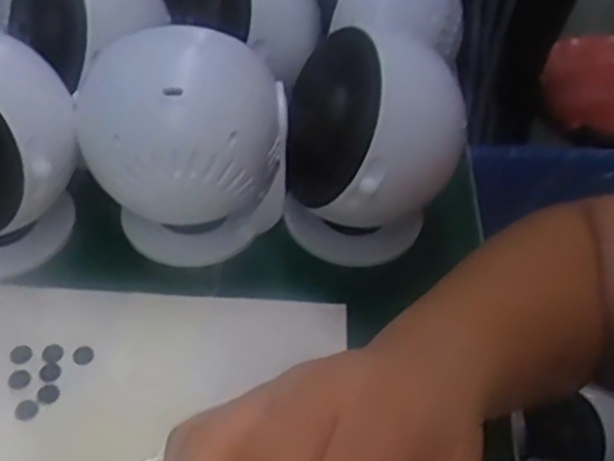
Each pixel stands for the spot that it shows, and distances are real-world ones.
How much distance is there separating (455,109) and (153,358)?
0.684ft

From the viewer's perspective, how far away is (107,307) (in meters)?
0.38

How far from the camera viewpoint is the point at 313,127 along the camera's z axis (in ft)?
1.24

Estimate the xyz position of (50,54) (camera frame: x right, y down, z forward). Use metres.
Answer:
(-0.151, -0.104, 0.414)

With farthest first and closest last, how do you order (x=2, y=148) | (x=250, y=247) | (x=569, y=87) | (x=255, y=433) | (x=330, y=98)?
(x=569, y=87) > (x=250, y=247) > (x=330, y=98) > (x=2, y=148) > (x=255, y=433)

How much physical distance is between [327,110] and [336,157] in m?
0.03

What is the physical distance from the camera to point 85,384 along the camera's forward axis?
13.59 inches

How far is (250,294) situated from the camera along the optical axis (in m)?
0.39

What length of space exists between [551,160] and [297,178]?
1.575ft

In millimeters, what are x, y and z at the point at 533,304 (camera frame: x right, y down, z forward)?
(104, 34, 321)

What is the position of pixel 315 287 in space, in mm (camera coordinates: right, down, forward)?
(5, 32, 395)

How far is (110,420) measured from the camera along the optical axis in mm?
332

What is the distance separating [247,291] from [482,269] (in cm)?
13.3

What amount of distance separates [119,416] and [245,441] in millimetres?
181

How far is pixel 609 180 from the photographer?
80.2cm

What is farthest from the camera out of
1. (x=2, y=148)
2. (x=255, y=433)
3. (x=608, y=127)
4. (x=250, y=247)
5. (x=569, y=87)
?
(x=569, y=87)

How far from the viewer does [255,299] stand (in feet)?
1.28

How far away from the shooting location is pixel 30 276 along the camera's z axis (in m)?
0.40

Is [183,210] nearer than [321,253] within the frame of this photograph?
Yes

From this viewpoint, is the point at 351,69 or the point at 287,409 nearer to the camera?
the point at 287,409

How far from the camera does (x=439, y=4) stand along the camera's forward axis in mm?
471

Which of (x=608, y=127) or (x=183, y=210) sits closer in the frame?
(x=183, y=210)

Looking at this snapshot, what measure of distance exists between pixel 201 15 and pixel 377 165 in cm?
18.1
